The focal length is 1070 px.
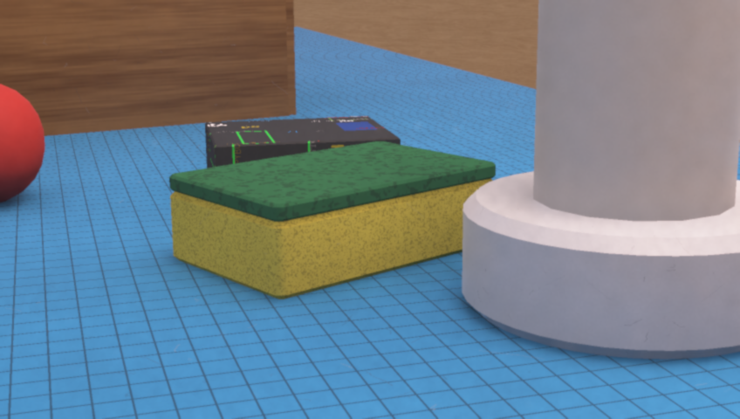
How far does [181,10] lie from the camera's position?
69.8 cm

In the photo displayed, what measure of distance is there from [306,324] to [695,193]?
4.79 inches

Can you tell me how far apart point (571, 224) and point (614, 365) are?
4.1 centimetres

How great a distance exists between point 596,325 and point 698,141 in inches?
2.38

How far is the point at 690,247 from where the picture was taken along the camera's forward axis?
288 mm

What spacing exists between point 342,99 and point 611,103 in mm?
538

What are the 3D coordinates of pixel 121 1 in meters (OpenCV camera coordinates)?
(-0.158, -0.132, 0.679)

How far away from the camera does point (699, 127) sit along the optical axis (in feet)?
0.994

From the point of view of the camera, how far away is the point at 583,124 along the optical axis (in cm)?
30.9

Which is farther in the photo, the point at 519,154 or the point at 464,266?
the point at 519,154

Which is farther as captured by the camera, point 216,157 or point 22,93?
point 22,93

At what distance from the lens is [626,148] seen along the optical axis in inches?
11.96

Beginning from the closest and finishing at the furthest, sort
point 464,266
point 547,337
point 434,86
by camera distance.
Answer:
point 547,337 < point 464,266 < point 434,86

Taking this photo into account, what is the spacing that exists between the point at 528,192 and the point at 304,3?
4091mm

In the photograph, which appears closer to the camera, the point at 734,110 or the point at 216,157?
the point at 734,110

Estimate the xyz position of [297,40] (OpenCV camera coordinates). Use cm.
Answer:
(-9.6, -22.2, 140.4)

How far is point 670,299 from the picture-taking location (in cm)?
28.9

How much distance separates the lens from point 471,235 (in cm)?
32.7

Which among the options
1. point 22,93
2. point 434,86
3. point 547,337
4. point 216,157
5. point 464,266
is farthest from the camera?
point 434,86

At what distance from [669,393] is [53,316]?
18.8 centimetres

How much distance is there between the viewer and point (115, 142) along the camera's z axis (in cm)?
64.8

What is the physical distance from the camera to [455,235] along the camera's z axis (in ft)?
1.306

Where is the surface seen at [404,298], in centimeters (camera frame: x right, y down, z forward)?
(1.1, 2.9, 35.2)
